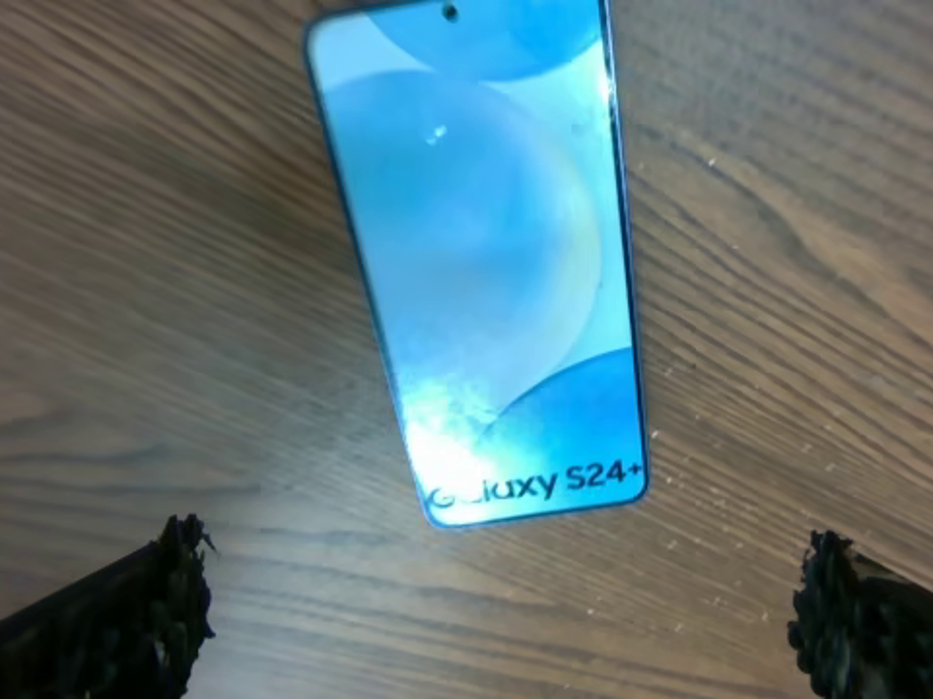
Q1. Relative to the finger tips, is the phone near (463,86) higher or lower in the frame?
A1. In the frame, the phone near (463,86) appears higher than the finger tips.

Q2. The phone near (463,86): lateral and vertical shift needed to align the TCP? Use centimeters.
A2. 1.1 cm to the left and 6.2 cm up to line up with the phone near (463,86).

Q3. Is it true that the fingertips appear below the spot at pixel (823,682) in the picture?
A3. No.

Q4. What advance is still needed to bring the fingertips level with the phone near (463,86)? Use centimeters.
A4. 10.1 cm or so.

